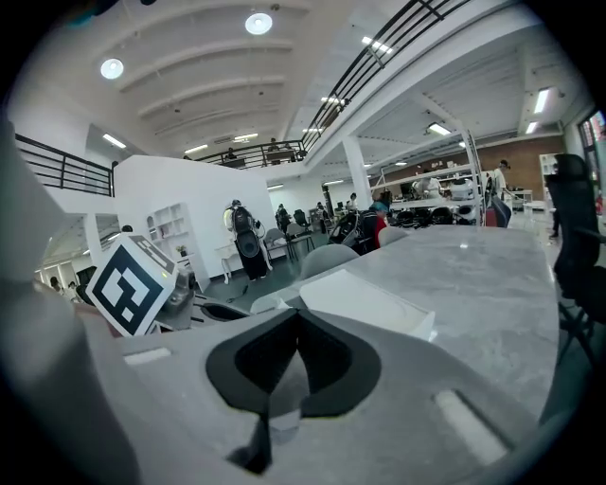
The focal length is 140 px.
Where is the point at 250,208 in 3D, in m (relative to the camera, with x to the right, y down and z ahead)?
(-1.130, -0.688, 3.062)

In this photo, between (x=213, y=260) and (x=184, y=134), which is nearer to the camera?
(x=213, y=260)

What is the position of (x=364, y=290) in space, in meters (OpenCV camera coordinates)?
(0.129, 0.104, 0.270)

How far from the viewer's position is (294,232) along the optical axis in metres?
3.232

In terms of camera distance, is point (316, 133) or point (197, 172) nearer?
point (197, 172)

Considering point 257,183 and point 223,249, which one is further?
point 257,183

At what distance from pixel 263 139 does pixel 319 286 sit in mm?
6771

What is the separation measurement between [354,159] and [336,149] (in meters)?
0.850

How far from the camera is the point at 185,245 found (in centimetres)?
260.4

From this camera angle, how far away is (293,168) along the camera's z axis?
14.899 ft

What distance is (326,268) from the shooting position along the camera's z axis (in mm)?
650

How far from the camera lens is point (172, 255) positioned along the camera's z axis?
8.249 ft

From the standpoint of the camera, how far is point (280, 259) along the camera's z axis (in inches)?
131.95

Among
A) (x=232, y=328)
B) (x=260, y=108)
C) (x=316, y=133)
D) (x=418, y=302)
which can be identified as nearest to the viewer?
(x=232, y=328)

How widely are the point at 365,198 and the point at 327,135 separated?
6.151 ft

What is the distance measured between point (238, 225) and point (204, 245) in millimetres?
1259

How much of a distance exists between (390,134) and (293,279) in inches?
172.13

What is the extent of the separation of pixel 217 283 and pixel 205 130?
5.938m

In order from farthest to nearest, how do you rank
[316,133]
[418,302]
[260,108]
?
1. [260,108]
2. [316,133]
3. [418,302]

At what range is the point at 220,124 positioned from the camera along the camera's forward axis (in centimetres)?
436.1

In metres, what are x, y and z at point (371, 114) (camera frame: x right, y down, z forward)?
(1.200, -2.133, 1.814)

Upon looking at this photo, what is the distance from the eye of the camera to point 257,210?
3111 mm

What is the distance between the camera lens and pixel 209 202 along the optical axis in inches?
107.68
